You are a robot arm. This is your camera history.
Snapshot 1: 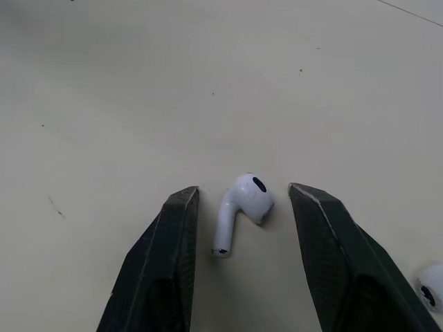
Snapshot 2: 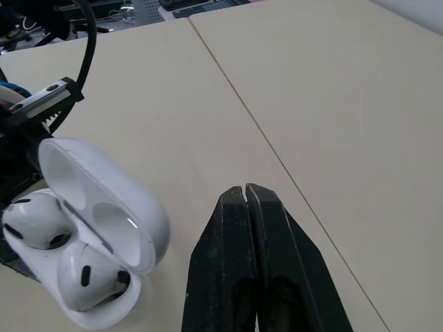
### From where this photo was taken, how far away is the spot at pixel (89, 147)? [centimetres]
10 cm

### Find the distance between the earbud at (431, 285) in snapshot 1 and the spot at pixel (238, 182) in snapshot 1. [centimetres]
8 cm

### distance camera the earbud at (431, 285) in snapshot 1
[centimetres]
9 cm

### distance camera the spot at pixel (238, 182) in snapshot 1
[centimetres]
10 cm

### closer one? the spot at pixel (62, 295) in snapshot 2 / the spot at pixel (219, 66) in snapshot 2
the spot at pixel (62, 295) in snapshot 2

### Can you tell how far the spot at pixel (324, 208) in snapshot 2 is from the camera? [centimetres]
27 cm

